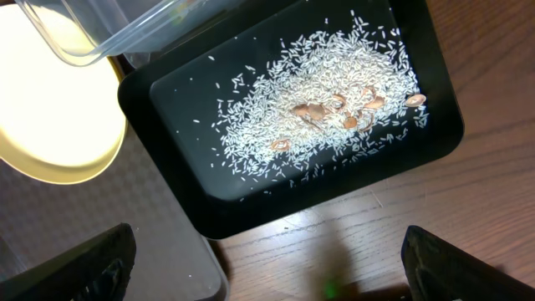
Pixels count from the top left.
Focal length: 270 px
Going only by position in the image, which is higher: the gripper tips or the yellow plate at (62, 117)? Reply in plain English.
The yellow plate at (62, 117) is higher in the image.

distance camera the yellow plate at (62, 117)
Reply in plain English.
It's 0.303 m away.

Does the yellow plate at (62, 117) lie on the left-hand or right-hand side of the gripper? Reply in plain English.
Confirmed: left.

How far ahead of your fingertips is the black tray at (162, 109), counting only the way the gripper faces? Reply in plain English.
About 0.208 m along the axis.

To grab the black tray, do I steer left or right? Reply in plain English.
Left, that's it.

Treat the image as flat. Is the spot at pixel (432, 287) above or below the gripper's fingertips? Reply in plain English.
The spot at pixel (432, 287) appears below the gripper's fingertips in the image.

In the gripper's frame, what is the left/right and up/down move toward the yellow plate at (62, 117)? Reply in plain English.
Go 0.230 m left and 0.022 m down.

